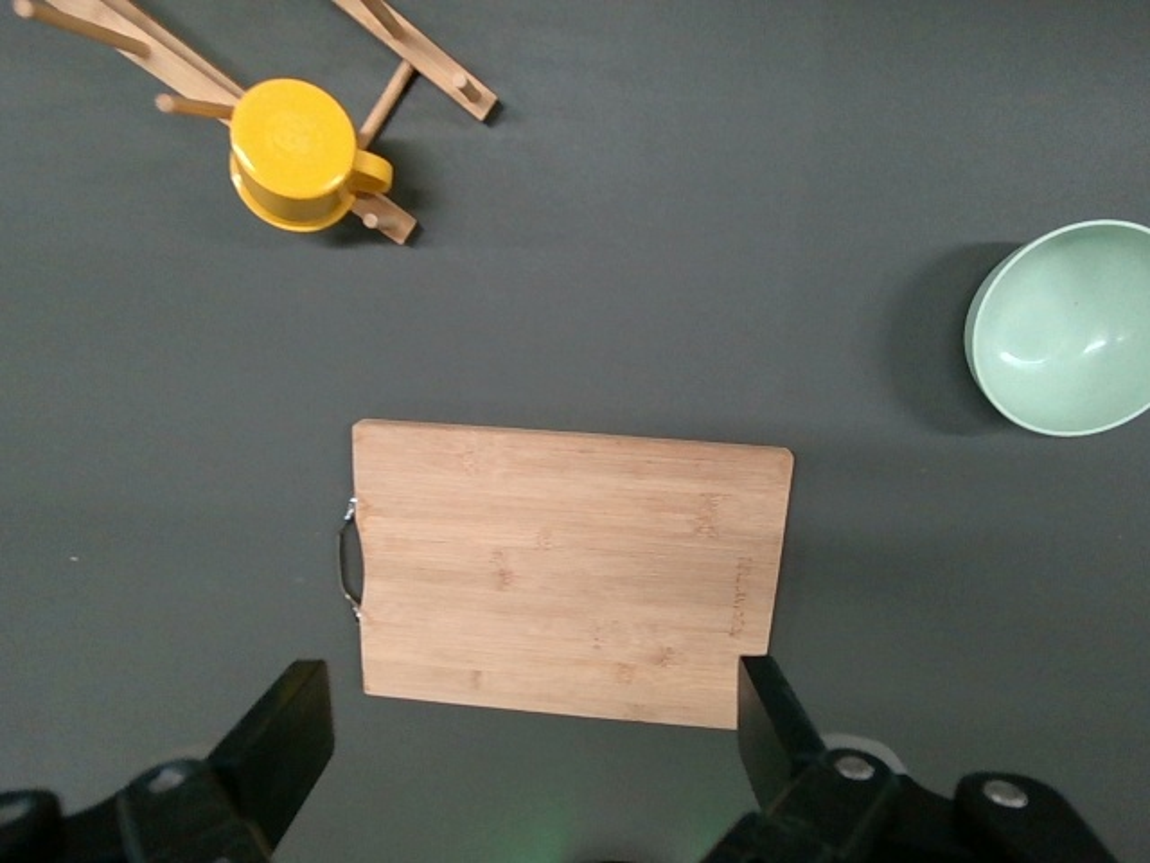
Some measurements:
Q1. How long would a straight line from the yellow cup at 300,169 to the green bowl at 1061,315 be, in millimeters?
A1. ~503 mm.

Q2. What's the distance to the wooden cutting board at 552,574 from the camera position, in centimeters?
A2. ~54.7 cm.

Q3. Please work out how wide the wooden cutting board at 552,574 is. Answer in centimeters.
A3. ~32.3 cm.

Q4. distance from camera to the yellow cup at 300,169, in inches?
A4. ~15.5 in.

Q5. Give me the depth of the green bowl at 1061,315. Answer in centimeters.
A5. ~47.7 cm.

